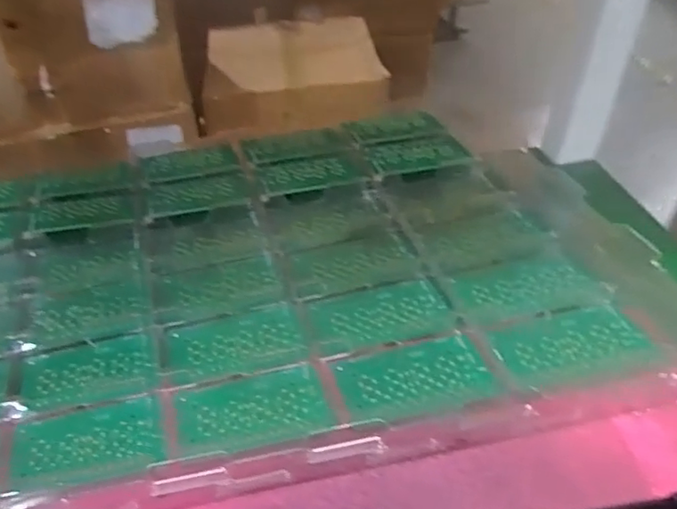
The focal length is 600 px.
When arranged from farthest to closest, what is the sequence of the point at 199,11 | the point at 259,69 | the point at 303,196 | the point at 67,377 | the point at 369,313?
the point at 199,11
the point at 259,69
the point at 303,196
the point at 369,313
the point at 67,377

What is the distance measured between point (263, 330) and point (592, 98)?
0.39 m

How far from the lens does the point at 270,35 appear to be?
6.212ft

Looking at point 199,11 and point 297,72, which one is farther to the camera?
point 199,11

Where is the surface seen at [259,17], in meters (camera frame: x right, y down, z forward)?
(-0.277, -0.779, 2.094)

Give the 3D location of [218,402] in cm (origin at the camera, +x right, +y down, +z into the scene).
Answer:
(-8.5, 10.5, 40.6)

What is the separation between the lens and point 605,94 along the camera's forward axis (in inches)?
24.72

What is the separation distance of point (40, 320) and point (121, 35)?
0.68 meters

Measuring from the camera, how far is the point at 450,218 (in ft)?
1.88

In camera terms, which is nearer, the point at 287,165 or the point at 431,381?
the point at 431,381

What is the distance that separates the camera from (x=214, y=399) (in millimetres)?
408

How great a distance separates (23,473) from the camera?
0.36m

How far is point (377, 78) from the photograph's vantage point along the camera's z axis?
1.74 meters

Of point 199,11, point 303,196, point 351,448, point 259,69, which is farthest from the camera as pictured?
point 199,11

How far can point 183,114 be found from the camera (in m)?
1.13

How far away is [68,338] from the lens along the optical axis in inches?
17.86

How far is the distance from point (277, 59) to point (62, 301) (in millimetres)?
1458

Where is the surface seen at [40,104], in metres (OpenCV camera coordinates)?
(-0.503, -0.252, 0.980)

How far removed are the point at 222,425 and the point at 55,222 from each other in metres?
0.30

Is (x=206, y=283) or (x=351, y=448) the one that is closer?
(x=351, y=448)

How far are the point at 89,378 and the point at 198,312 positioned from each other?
0.341 ft

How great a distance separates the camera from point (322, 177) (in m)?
0.63

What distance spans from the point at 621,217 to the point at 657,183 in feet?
5.92
